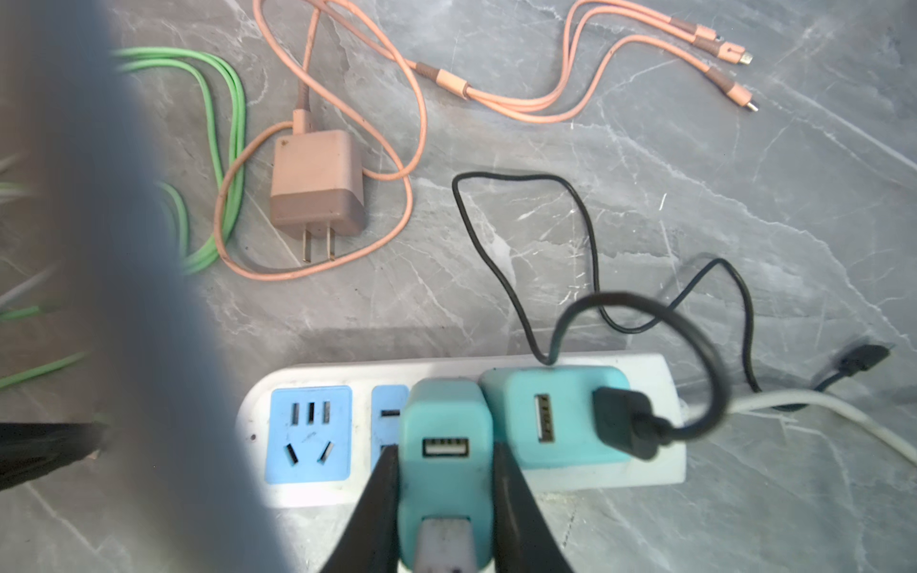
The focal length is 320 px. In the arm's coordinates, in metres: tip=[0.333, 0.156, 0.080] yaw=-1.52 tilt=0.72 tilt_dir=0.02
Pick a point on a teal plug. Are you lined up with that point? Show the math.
Teal plug: pixel (446, 476)
Going straight down, the gripper lands at: (450, 463)
Gap right in the picture ~ -0.001 m
Gap up in the picture ~ 0.000 m
Picture right, in the arm's axes = (cos(yaw), sin(yaw)) = (cos(-1.52), sin(-1.52)) = (0.051, -0.999)
Picture up, in the arm's axes = (-sin(yaw), cos(yaw)) = (0.999, 0.051)
Move = gap right * picture right + gap up * picture up = -0.001 * (0.051, -0.999) + 0.000 * (0.999, 0.051) = (0.000, 0.001) m
Target = tip + move = (0.333, 0.156) + (0.000, 0.001) = (0.333, 0.157) m
Distance to move = sqrt(0.000**2 + 0.001**2) = 0.001 m
Lined up (within 0.02 m)? 0.001 < 0.02, so yes
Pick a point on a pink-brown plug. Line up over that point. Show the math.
Pink-brown plug: pixel (314, 183)
Going straight down, the gripper lands at: (450, 463)
Gap right in the picture ~ -0.067 m
Gap up in the picture ~ 0.108 m
Picture right, in the arm's axes = (cos(yaw), sin(yaw)) = (cos(-1.52), sin(-1.52)) = (0.051, -0.999)
Picture up, in the arm's axes = (-sin(yaw), cos(yaw)) = (0.999, 0.051)
Move = gap right * picture right + gap up * picture up = -0.067 * (0.051, -0.999) + 0.108 * (0.999, 0.051) = (0.104, 0.072) m
Target = tip + move = (0.333, 0.156) + (0.104, 0.072) = (0.437, 0.228) m
Distance to move = sqrt(0.104**2 + 0.072**2) = 0.126 m
Already lined up (within 0.02 m)? 0.126 >= 0.02, so no
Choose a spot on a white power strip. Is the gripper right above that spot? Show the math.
White power strip: pixel (308, 372)
Going straight down, the gripper lands at: (450, 463)
Gap right in the picture ~ -0.061 m
Gap up in the picture ~ 0.024 m
Picture right, in the arm's axes = (cos(yaw), sin(yaw)) = (cos(-1.52), sin(-1.52)) = (0.051, -0.999)
Picture up, in the arm's axes = (-sin(yaw), cos(yaw)) = (0.999, 0.051)
Move = gap right * picture right + gap up * picture up = -0.061 * (0.051, -0.999) + 0.024 * (0.999, 0.051) = (0.021, 0.062) m
Target = tip + move = (0.333, 0.156) + (0.021, 0.062) = (0.354, 0.218) m
Distance to move = sqrt(0.021**2 + 0.062**2) = 0.065 m
Lined up (within 0.02 m)? 0.065 >= 0.02, so no
